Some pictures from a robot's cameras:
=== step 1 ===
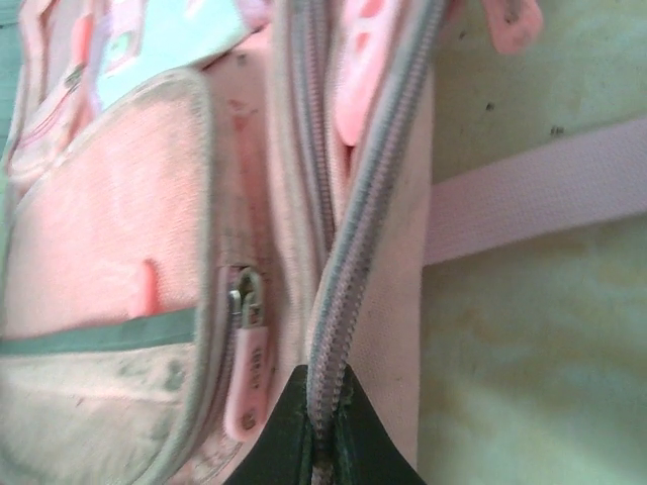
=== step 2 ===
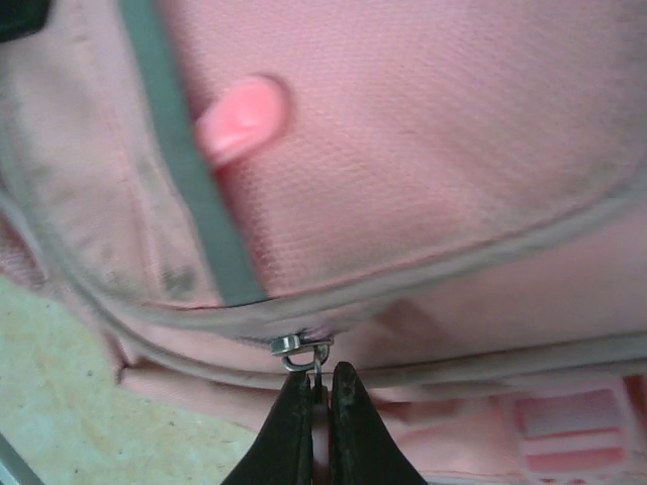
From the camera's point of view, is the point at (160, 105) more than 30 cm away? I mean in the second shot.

no

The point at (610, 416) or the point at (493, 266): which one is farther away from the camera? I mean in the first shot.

the point at (493, 266)

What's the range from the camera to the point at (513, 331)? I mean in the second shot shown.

approximately 14.8 cm

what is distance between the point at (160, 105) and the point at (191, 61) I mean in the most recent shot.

approximately 2.1 cm

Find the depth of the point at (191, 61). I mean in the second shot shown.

approximately 15.4 cm

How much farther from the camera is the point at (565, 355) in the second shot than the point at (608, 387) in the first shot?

4.7 cm

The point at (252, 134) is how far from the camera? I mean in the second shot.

approximately 14.5 cm

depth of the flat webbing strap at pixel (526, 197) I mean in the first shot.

approximately 11.3 cm

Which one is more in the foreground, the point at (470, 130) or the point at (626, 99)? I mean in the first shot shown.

the point at (626, 99)

